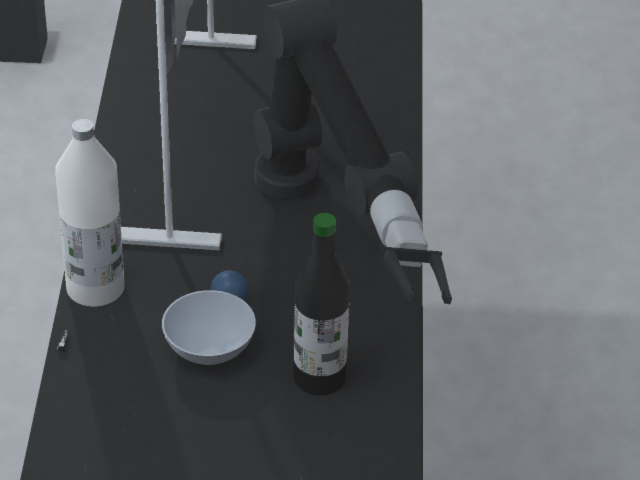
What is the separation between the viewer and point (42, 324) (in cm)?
385.9

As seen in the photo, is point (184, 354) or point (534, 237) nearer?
point (184, 354)

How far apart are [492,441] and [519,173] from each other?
2.753ft

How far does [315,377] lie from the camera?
103.16 inches

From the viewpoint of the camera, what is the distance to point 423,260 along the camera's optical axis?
263.9 cm

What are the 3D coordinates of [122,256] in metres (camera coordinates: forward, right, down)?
(2.760, -0.296, 0.025)

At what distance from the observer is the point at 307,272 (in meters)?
2.519

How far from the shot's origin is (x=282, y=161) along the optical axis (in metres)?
2.935

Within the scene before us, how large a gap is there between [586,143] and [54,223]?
1260 mm

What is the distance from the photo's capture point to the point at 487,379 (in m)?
3.769

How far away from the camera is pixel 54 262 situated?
4002mm

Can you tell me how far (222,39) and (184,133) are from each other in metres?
0.259

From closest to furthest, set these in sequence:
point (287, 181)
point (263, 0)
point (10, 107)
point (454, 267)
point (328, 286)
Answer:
point (328, 286)
point (287, 181)
point (263, 0)
point (454, 267)
point (10, 107)

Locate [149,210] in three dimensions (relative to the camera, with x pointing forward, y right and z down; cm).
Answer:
(293.7, -27.2, -4.7)

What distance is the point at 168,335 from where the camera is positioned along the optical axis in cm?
268.3

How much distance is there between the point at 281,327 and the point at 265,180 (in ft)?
1.001

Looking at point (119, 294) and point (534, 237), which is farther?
point (534, 237)

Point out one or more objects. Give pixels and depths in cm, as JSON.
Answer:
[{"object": "bottle", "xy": [321, 315], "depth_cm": 253.8}, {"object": "ball", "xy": [231, 284], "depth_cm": 273.6}]
